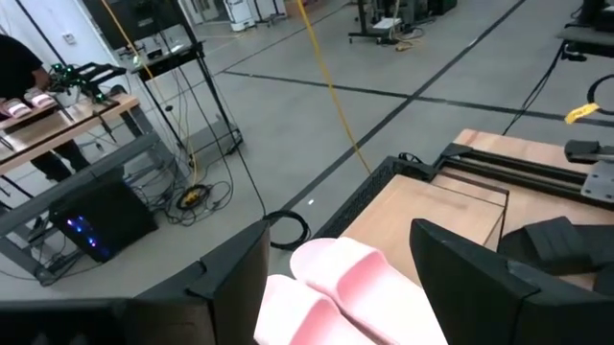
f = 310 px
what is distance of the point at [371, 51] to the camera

3.91 metres

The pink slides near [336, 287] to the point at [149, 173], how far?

2.64 metres

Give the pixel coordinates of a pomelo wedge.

Pomelo wedge not visible

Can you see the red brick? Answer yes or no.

No

